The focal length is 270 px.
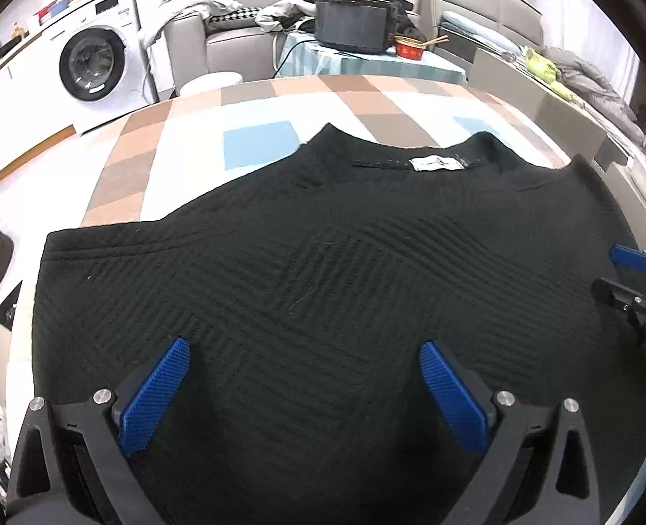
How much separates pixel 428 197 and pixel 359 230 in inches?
2.40

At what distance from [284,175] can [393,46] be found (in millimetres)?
1046

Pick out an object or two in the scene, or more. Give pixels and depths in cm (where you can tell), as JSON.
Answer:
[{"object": "black knitted sweater", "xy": [310, 247], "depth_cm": 13.5}, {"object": "black oven", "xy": [351, 25]}, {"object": "grey sofa", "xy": [230, 47], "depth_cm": 104.5}, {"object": "washing machine", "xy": [93, 65]}, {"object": "white label", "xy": [437, 164], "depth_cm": 20.4}, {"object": "checked tablecloth", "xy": [257, 145], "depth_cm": 21.3}]

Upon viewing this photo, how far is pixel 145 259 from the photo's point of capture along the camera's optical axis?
123 mm

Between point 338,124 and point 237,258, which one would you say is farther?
point 338,124

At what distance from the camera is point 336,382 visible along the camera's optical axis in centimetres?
10.3

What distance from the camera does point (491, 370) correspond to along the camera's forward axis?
0.108 metres

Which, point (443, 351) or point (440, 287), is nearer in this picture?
point (443, 351)

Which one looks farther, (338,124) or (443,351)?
(338,124)

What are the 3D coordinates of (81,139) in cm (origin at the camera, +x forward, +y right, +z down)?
(23.5, -32.9, -17.2)

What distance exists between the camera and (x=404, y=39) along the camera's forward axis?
2.557 feet

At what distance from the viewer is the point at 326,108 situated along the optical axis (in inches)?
10.20

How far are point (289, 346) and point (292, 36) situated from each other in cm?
138.3

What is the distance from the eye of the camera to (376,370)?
4.21 inches

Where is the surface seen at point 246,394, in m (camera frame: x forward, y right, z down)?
(0.097, -0.030, 0.053)

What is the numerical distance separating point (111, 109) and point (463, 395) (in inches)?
76.37

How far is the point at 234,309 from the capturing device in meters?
0.115

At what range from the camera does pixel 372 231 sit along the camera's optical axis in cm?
14.3
